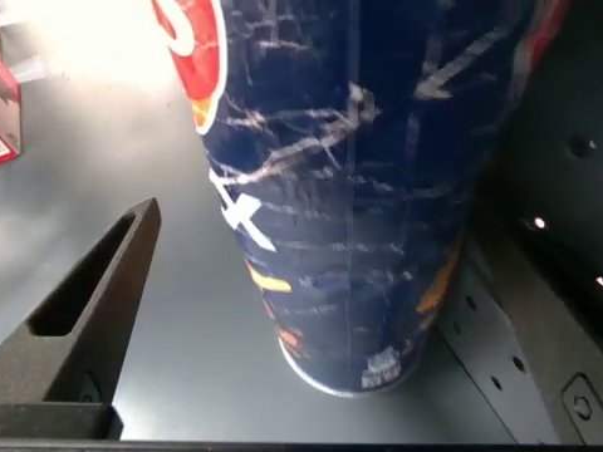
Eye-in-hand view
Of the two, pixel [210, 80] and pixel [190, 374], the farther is pixel [190, 374].
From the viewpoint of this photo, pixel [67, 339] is seventy-four millimetres away.
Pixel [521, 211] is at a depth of one hundred eight millimetres.
